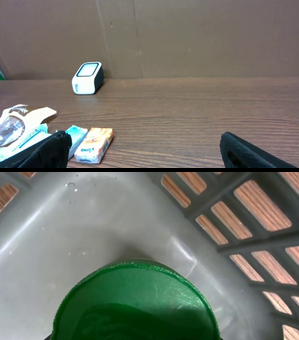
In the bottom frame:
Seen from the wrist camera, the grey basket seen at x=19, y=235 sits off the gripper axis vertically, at 4 cm up.
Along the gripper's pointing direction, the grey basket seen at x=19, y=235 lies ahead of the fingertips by 8 cm.
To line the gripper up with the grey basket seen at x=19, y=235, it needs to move 9 cm left.
